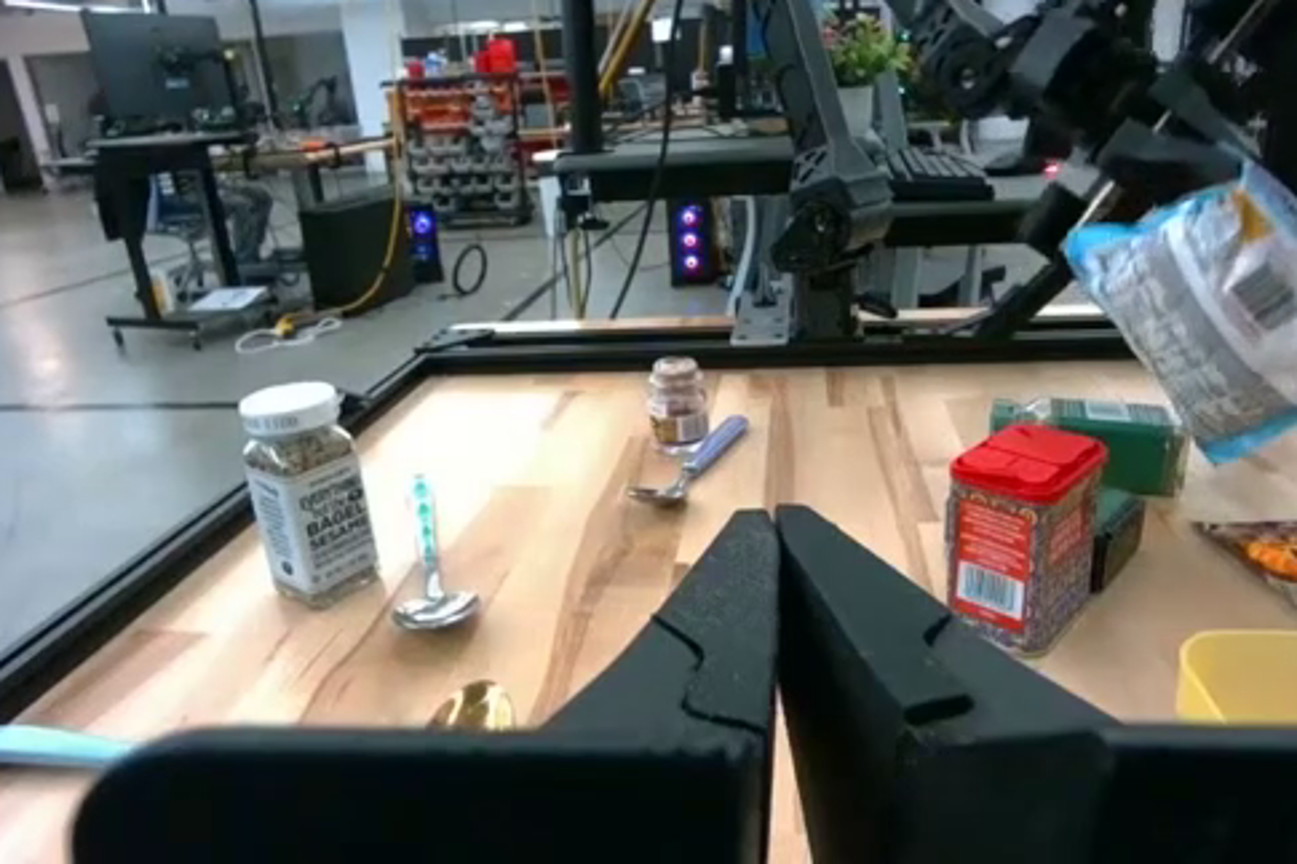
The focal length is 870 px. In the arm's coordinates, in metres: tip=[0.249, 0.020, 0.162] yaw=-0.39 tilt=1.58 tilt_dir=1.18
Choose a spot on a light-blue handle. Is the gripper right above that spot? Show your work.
Light-blue handle: pixel (20, 744)
Where the gripper would land: below the image
Gap right in the image ≈ -0.293 m
Gap up in the image ≈ 0.177 m
Image right, in the arm's axes = (cos(yaw), sin(yaw)) = (cos(-0.39), sin(-0.39)) = (0.925, -0.380)
Image up, in the arm's axes = (-sin(yaw), cos(yaw)) = (0.380, 0.925)
Move = gap right * image right + gap up * image up = -0.293 * (0.925, -0.380) + 0.177 * (0.380, 0.925) = (-0.204, 0.275) m
Goal = tip + move = (0.249, 0.020) + (-0.204, 0.275) = (0.045, 0.295) m
Distance to move = sqrt((-0.204)^2 + 0.275^2) = 0.342 m
Lined up (within 0.02 m)? 0.342 >= 0.02, so no
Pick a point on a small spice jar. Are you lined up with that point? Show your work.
Small spice jar: pixel (298, 453)
Where the gripper would land: below the image
Gap right in the image ≈ -0.213 m
Gap up in the image ≈ 0.291 m
Image right, in the arm's axes = (cos(yaw), sin(yaw)) = (cos(-0.39), sin(-0.39)) = (0.925, -0.380)
Image up, in the arm's axes = (-sin(yaw), cos(yaw)) = (0.380, 0.925)
Move = gap right * image right + gap up * image up = -0.213 * (0.925, -0.380) + 0.291 * (0.380, 0.925) = (-0.086, 0.350) m
Goal = tip + move = (0.249, 0.020) + (-0.086, 0.350) = (0.163, 0.370) m
Distance to move = sqrt((-0.086)^2 + 0.350^2) = 0.360 m
Lined up (within 0.02 m)? 0.360 >= 0.02, so no
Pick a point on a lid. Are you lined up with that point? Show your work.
Lid: pixel (1030, 464)
Where the gripper would land: below the image
Gap right in the image ≈ 0.125 m
Gap up in the image ≈ 0.236 m
Image right, in the arm's axes = (cos(yaw), sin(yaw)) = (cos(-0.39), sin(-0.39)) = (0.925, -0.380)
Image up, in the arm's axes = (-sin(yaw), cos(yaw)) = (0.380, 0.925)
Move = gap right * image right + gap up * image up = 0.125 * (0.925, -0.380) + 0.236 * (0.380, 0.925) = (0.205, 0.171) m
Goal = tip + move = (0.249, 0.020) + (0.205, 0.171) = (0.454, 0.191) m
Distance to move = sqrt(0.205^2 + 0.171^2) = 0.267 m
Lined up (within 0.02 m)? 0.267 >= 0.02, so no
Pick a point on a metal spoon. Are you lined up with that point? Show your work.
Metal spoon: pixel (667, 498)
Where the gripper would land: below the image
Gap right in the image ≈ -0.040 m
Gap up in the image ≈ 0.371 m
Image right, in the arm's axes = (cos(yaw), sin(yaw)) = (cos(-0.39), sin(-0.39)) = (0.925, -0.380)
Image up, in the arm's axes = (-sin(yaw), cos(yaw)) = (0.380, 0.925)
Move = gap right * image right + gap up * image up = -0.040 * (0.925, -0.380) + 0.371 * (0.380, 0.925) = (0.104, 0.358) m
Goal = tip + move = (0.249, 0.020) + (0.104, 0.358) = (0.353, 0.378) m
Distance to move = sqrt(0.104^2 + 0.358^2) = 0.373 m
Lined up (within 0.02 m)? 0.373 >= 0.02, so no
